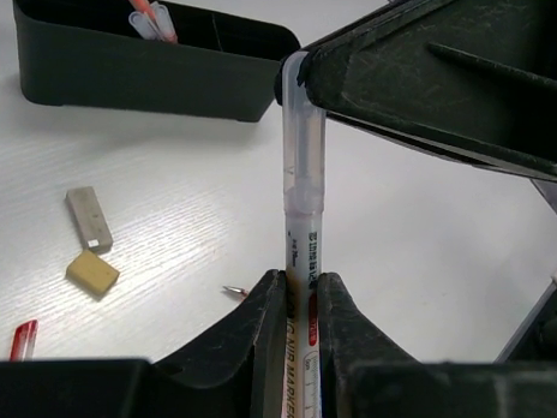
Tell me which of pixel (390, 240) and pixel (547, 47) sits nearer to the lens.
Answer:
pixel (547, 47)
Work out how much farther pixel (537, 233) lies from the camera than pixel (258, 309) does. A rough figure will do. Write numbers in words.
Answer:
fifty-six centimetres
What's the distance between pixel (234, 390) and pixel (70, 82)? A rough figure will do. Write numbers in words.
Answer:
forty-one centimetres
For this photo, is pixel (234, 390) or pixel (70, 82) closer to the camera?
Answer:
pixel (234, 390)
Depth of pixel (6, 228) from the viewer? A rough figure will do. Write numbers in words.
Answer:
thirty-seven centimetres
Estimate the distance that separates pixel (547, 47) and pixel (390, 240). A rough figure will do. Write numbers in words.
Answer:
forty-one centimetres
